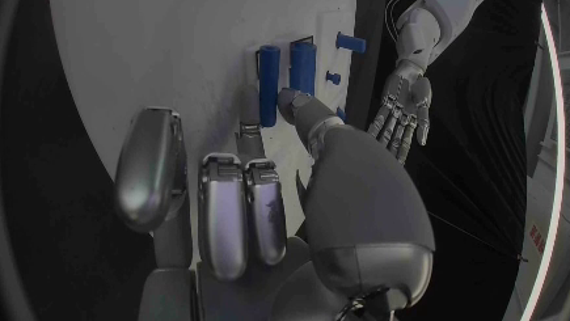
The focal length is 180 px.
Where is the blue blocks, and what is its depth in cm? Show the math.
Pixel: (302, 66)
Endpoints: (290, 66), (315, 66)
Apparent span = 315 - 290 = 25 px
Real span ≈ 2.5 cm
Distance from the camera = focal length · real span / apparent span = 180 · 2.5 / 25 = 18.0 cm
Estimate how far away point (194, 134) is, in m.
0.123
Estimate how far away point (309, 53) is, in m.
0.164
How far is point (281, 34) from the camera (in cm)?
16.8
